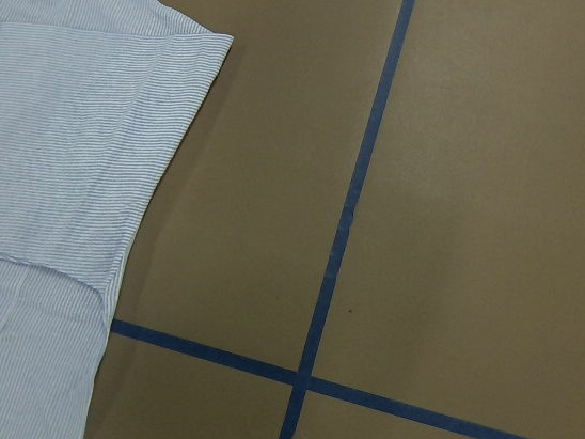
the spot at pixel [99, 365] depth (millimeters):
361
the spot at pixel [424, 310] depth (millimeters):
361
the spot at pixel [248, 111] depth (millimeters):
400
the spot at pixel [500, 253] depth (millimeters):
367
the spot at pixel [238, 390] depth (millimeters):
355
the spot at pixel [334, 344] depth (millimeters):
359
